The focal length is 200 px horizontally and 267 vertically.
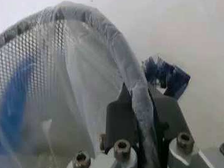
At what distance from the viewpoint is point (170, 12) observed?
1.145ft

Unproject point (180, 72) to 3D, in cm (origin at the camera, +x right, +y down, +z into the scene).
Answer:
(13.0, -1.6, 38.2)

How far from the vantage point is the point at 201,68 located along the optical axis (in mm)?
388

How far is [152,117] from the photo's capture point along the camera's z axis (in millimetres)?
103

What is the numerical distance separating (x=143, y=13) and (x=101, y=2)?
7.2cm

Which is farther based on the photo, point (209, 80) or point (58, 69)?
point (209, 80)

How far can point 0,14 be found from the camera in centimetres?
30.5

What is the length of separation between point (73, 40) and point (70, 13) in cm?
1.6

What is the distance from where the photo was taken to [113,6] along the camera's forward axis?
330 millimetres

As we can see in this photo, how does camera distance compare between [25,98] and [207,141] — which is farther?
[207,141]

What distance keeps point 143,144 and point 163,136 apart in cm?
1.2

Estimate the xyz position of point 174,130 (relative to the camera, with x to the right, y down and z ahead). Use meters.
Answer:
(0.029, 0.016, 0.093)

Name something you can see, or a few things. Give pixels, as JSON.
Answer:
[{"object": "film", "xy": [74, 130]}]

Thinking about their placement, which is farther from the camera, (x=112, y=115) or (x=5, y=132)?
(x=5, y=132)

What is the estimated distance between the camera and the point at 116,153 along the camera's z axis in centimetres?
8.4

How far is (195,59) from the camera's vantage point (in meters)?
0.381

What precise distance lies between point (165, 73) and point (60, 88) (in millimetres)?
236

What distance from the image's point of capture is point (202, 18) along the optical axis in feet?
1.187
